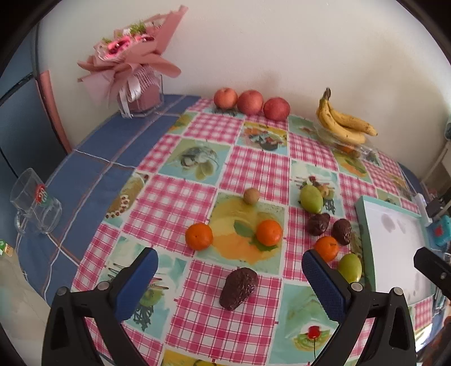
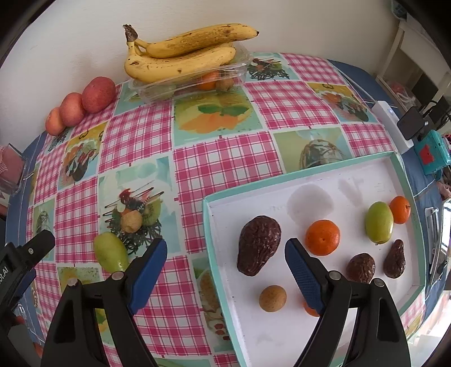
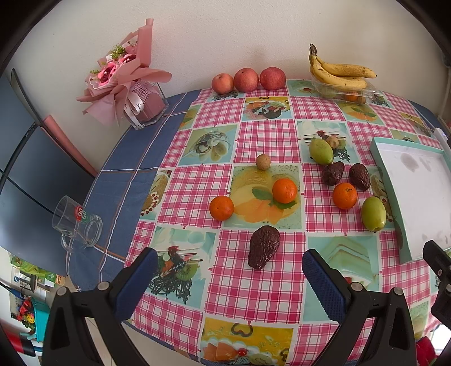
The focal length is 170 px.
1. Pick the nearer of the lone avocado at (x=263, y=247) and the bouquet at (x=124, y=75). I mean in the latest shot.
lone avocado
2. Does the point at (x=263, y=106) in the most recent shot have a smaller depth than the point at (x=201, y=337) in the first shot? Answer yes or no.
No.
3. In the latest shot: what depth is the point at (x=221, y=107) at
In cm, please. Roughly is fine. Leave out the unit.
42
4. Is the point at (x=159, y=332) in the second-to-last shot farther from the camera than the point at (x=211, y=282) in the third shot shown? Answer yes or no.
No.
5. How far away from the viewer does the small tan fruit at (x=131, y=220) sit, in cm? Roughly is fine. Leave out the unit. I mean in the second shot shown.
16
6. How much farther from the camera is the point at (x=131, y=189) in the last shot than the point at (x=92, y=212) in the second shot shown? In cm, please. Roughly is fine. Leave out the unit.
17
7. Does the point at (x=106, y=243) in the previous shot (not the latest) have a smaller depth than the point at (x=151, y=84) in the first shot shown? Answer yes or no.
Yes.
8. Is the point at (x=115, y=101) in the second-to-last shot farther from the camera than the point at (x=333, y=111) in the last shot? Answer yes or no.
No.
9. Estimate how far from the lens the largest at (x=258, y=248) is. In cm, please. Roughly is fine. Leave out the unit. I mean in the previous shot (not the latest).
14
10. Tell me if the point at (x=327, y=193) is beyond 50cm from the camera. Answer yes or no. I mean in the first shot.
No.
